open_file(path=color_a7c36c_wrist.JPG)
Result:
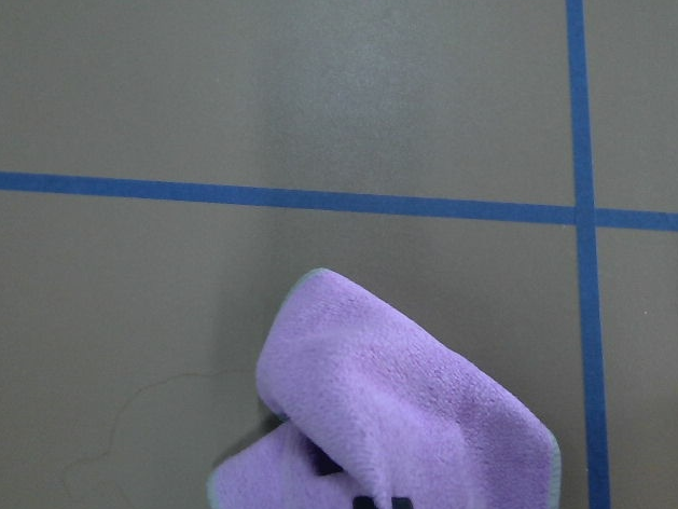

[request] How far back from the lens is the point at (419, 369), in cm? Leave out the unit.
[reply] 20.7
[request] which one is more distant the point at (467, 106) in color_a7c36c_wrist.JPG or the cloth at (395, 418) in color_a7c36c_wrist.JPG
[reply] point at (467, 106) in color_a7c36c_wrist.JPG
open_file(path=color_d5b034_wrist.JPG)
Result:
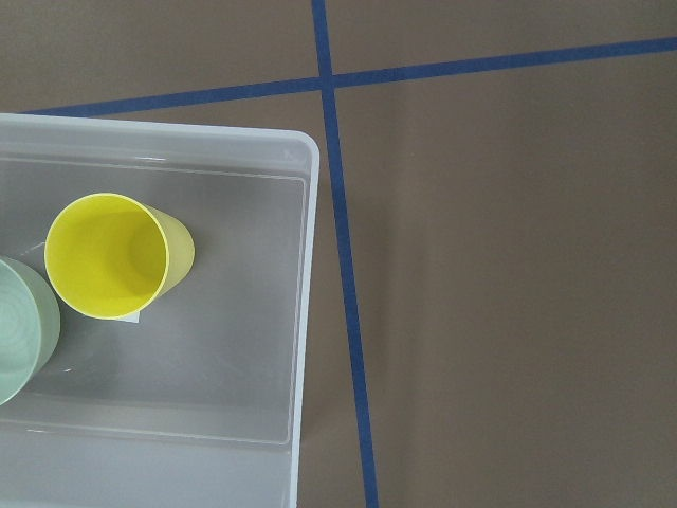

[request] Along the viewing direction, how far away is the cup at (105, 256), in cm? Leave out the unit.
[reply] 34.9
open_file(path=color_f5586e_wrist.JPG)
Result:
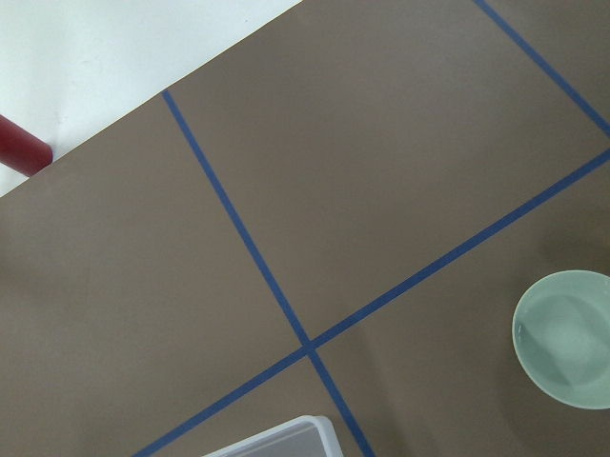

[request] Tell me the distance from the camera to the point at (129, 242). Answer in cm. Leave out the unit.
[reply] 54.9
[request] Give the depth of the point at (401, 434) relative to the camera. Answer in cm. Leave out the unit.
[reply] 43.1
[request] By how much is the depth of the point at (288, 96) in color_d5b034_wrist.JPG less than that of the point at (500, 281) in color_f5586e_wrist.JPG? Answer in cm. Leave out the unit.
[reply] 8.2
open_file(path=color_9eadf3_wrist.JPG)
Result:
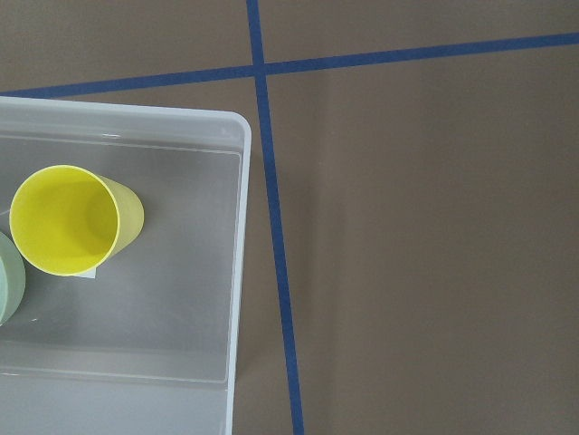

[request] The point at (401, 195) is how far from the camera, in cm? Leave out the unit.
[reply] 37.4
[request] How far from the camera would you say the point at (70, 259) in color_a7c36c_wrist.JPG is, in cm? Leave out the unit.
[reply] 25.2
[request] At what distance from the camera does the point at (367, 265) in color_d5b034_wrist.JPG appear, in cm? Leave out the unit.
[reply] 37.7
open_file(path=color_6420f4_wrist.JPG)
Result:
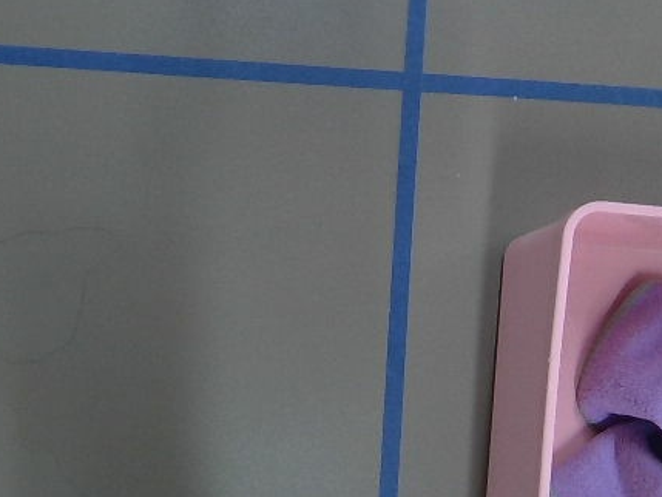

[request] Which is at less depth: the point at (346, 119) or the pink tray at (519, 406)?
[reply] pink tray at (519, 406)
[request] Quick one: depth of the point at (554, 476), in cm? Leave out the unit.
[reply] 37.7
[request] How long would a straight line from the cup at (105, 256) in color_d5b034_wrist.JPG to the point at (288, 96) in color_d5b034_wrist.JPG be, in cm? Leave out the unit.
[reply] 17.7
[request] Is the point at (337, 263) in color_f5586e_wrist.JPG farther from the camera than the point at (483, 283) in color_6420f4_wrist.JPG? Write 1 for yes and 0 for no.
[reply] 1
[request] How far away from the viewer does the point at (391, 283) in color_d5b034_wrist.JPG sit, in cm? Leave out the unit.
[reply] 37.7
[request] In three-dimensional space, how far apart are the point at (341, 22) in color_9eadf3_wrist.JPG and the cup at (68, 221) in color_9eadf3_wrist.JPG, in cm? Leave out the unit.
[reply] 28.6
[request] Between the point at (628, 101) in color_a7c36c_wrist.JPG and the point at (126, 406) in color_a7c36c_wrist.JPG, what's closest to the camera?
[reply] point at (126, 406) in color_a7c36c_wrist.JPG
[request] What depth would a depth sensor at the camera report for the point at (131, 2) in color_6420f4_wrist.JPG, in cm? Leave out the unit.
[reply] 37.8
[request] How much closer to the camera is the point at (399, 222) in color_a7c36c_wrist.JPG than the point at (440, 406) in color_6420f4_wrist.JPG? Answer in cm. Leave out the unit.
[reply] 13.0
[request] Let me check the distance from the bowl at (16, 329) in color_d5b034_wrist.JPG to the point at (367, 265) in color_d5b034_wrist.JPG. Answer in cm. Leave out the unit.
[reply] 28.0
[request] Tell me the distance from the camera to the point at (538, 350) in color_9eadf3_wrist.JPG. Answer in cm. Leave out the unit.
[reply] 38.3
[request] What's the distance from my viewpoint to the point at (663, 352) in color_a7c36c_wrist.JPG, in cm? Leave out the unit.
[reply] 24.2
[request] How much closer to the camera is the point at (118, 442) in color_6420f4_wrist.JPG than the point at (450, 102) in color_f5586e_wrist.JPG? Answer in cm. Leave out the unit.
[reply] 14.6
